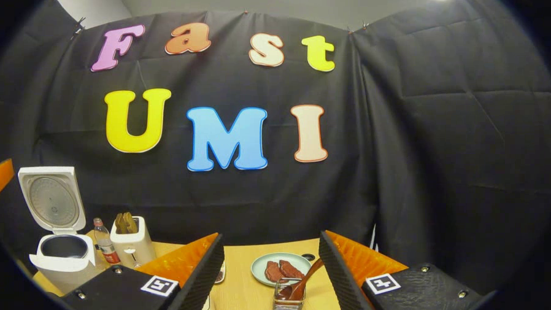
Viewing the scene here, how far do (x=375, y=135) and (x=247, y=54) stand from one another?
768 millimetres

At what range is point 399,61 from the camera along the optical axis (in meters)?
0.766

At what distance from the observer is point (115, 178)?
653 millimetres

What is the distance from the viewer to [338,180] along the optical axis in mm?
943

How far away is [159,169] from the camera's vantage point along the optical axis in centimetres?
73.1

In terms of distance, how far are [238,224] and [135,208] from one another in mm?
482

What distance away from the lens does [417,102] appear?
69.4 cm

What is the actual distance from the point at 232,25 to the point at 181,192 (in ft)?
3.203

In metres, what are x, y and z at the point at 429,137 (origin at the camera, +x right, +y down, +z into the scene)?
(0.642, -0.079, 0.645)

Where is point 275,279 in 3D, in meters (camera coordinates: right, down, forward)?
(0.004, 0.427, 0.492)

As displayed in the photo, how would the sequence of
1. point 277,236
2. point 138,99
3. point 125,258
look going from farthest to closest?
1. point 277,236
2. point 138,99
3. point 125,258

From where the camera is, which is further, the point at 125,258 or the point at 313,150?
the point at 313,150

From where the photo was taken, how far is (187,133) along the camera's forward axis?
2.521 ft

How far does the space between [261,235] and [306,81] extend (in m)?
0.885

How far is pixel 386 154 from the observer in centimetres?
83.4

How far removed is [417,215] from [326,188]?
1.552 feet

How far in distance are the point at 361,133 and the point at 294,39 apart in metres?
0.691

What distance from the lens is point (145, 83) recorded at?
2.267 ft

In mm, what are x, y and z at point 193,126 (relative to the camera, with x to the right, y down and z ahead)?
(-342, -134, 775)

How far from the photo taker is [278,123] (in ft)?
2.943

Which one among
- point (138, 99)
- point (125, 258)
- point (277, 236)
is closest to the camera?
point (125, 258)

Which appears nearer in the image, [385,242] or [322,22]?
[385,242]
